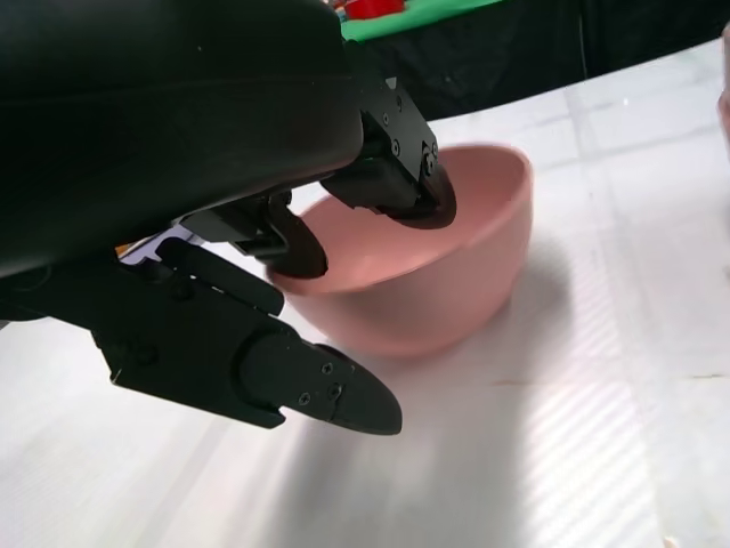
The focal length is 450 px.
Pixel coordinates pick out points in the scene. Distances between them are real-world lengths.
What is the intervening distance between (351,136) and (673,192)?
20.5cm

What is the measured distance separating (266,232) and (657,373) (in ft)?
0.431

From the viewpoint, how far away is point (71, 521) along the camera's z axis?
0.195 m

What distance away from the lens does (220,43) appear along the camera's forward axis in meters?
0.064

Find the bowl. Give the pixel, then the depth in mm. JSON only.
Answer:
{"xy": [446, 285], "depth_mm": 145}

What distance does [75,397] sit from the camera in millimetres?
287

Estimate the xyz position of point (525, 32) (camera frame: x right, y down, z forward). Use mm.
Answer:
(220, -344, 640)

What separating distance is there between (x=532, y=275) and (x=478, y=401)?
0.246 ft

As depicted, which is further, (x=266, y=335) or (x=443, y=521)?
(x=443, y=521)

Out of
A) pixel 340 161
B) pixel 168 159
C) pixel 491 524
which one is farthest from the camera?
pixel 491 524

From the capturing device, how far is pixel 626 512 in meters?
0.115

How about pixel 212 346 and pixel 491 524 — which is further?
pixel 491 524

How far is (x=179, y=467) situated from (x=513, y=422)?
0.143 metres

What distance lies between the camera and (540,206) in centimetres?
26.0

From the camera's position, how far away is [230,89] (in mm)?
65

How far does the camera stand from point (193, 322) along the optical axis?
0.293 feet

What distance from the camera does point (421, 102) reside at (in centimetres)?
71.8

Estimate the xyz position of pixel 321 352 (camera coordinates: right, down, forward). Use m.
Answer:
(-0.012, 0.019, 0.111)
